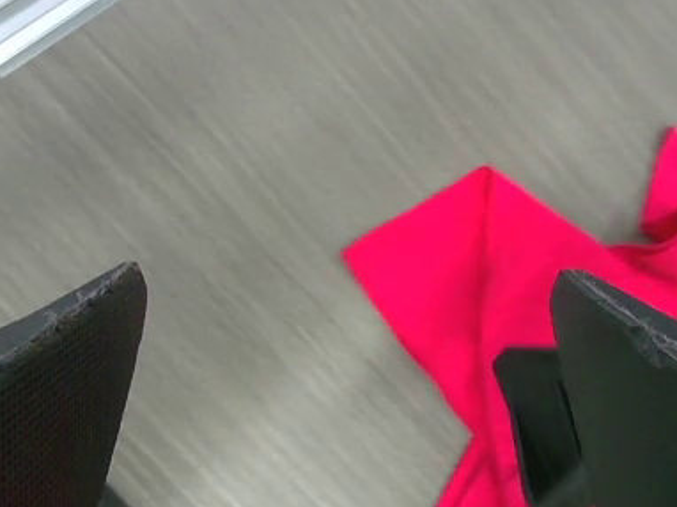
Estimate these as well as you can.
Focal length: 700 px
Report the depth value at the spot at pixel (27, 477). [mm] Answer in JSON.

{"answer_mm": 103}

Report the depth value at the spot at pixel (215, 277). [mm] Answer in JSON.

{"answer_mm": 369}

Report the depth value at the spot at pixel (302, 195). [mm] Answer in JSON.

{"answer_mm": 386}

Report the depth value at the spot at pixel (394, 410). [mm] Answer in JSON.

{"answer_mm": 384}

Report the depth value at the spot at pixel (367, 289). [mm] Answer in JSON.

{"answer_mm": 388}

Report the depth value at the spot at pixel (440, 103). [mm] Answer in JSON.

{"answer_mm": 413}

